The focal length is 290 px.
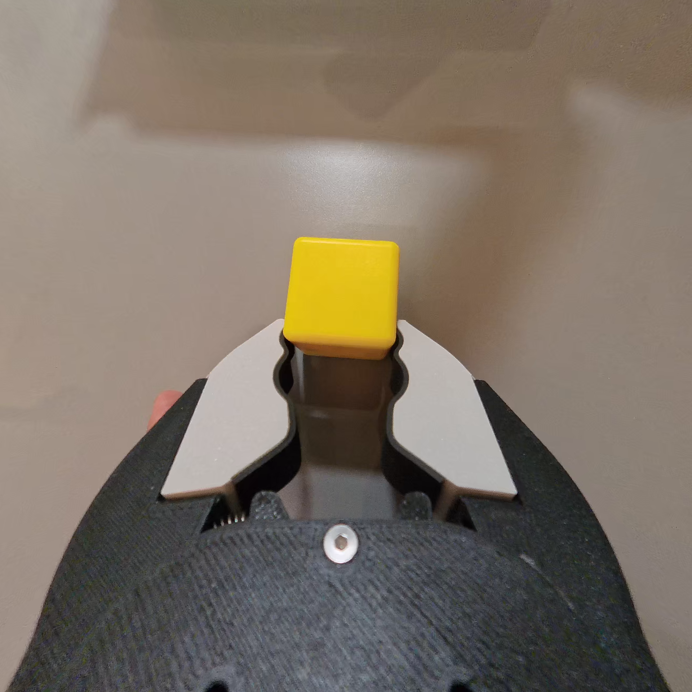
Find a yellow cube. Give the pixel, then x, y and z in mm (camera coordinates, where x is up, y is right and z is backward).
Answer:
[340, 294], at (19, -2, -106)

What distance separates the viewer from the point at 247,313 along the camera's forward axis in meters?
0.15

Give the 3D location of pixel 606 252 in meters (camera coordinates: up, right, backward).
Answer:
(0.048, 0.133, -0.149)

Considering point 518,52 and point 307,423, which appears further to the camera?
point 518,52

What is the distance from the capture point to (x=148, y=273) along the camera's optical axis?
6.24 inches

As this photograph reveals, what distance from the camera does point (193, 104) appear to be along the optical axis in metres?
0.18

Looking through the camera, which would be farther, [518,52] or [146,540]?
[518,52]

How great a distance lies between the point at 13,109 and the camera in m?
0.18

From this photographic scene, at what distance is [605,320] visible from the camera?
0.469ft

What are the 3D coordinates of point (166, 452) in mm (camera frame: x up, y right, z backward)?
(-26, -43, -69)

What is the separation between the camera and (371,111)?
17.1 centimetres

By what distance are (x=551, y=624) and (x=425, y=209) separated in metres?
0.16

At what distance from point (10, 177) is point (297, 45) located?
191 millimetres

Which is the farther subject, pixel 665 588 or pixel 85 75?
pixel 85 75

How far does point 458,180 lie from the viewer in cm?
16.0

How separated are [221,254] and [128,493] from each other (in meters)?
0.13

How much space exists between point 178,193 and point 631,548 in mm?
283

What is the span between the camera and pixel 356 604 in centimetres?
4.3
